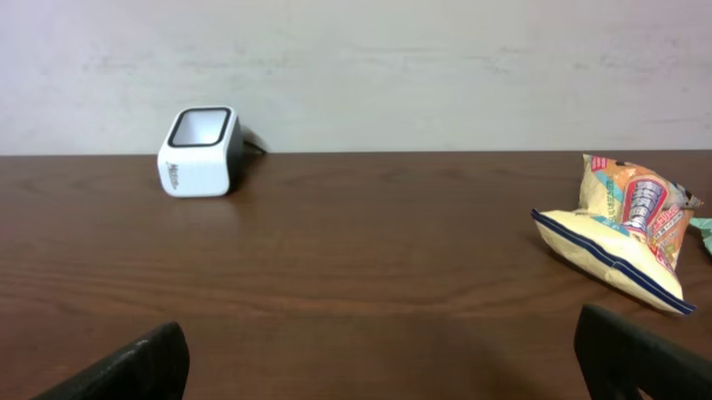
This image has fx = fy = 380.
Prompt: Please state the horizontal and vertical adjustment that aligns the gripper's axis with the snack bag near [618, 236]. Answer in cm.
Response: 21.0 cm right, 8.4 cm down.

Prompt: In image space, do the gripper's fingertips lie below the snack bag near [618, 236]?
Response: Yes.

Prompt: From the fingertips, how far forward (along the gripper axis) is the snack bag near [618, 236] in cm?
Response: 21.5 cm.

